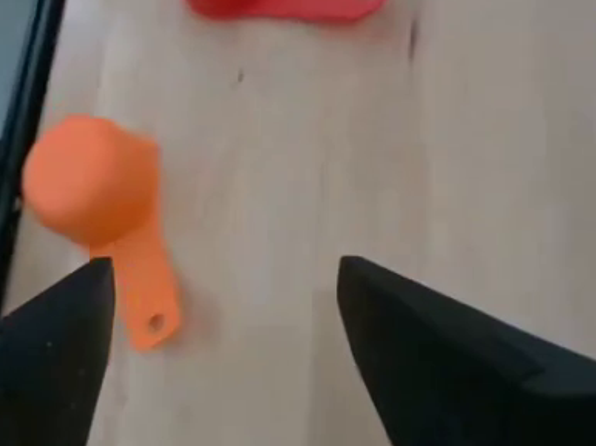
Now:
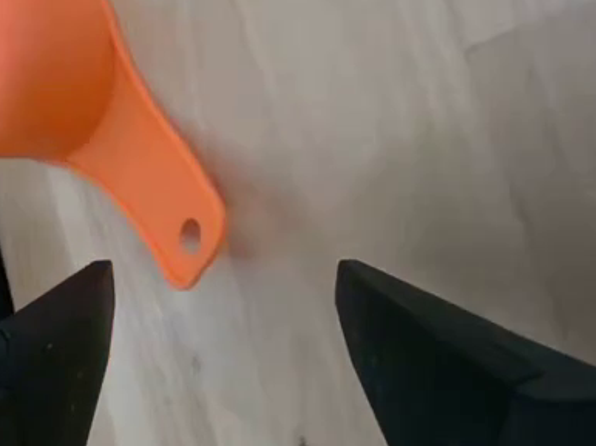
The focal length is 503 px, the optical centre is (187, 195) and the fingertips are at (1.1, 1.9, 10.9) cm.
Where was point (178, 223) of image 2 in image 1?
[151, 314]
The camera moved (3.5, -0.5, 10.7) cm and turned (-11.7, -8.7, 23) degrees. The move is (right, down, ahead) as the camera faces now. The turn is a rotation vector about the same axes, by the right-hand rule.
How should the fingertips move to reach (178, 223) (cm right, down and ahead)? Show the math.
Match in image 1: (151, 314)
Lens distortion: small
Corrected for the turn = (151, 314) rotated by (11.7, 8.7, -23) degrees = (254, 201)
Disparity in x = 254 − 178 = 76 px
Pixels from centre = 254 − 187 = 67 px
Depth = (focal length × move right − pixels from centre × move ahead) / disparity = (503 × 3.5 − 67 × 10.7) / 76 = (1760.5 − 716.9) / 76 = 1043.6 / 76 = 13.7 cm
Right of the camera = (x − centre x) × depth / focal length = (178 − 187) × 13.7 / 503 = -0.2 cm
Down from the camera = (y − centre y) × depth / focal length = (223 − 195) × 13.7 / 503 = 0.8 cm
From the fingertips = (right, down, depth) − fingertips = (-0.2, 0.8, 13.7) − (1.1, 1.9, 10.9) = (-1.3, -1.1, 2.8) cm
If I closed now, would that point be between the fingertips? no
